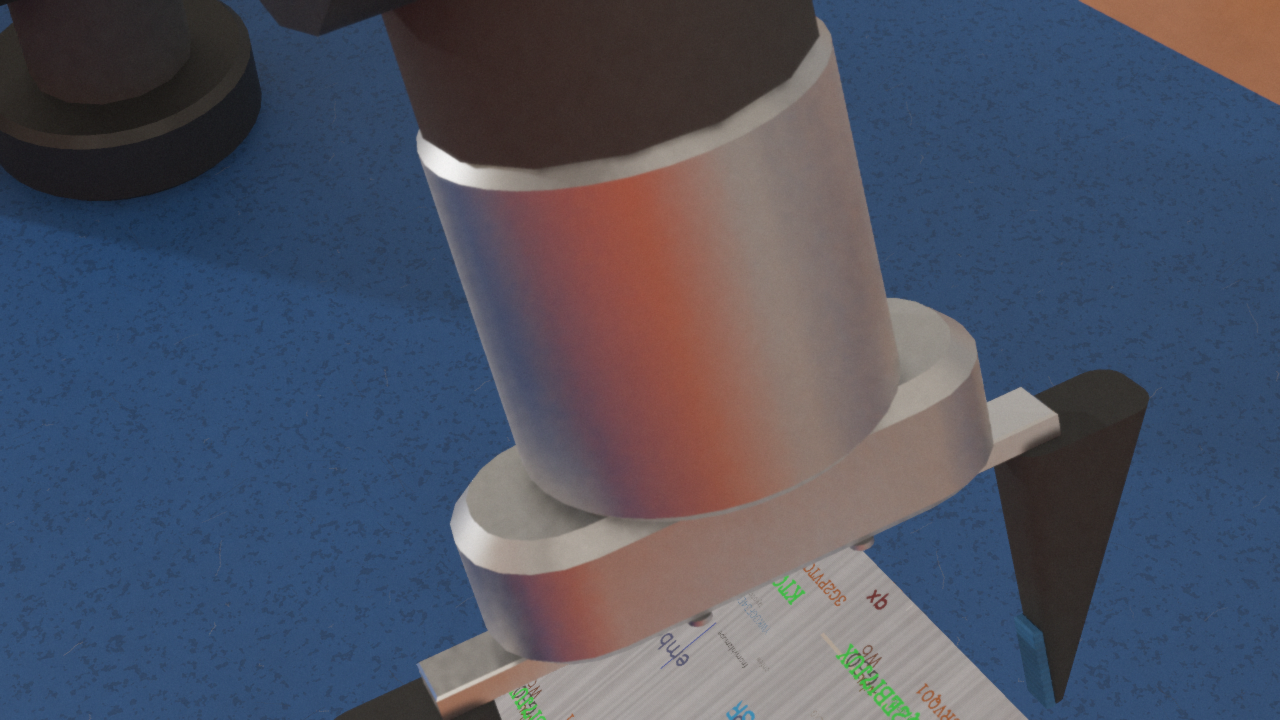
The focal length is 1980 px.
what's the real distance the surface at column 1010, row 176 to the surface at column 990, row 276 62 mm.
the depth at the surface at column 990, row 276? 775 mm.
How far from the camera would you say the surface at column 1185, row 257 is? 778 mm.
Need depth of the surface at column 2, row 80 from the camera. 831 mm.
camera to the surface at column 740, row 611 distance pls 446 mm.
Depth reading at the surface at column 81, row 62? 803 mm.
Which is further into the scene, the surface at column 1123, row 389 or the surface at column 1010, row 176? The surface at column 1010, row 176.
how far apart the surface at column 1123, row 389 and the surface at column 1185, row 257 398 mm.
